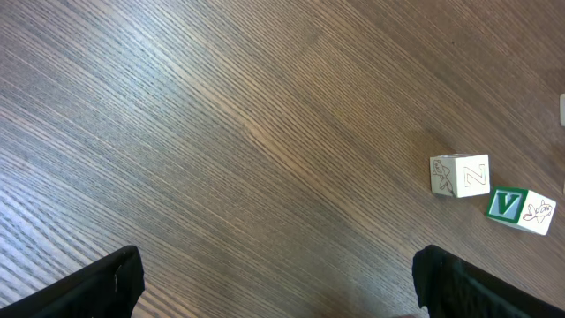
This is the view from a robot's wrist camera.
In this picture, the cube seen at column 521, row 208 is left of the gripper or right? That's right.
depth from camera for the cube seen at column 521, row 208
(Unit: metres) 0.224 m.
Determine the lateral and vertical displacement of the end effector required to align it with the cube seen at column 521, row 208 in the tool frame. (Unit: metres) You'd move 0.188 m to the right and 0.061 m down.
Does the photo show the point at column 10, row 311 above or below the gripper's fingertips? In the photo, the point at column 10, row 311 is below the gripper's fingertips.
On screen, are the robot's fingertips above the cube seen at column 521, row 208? No.
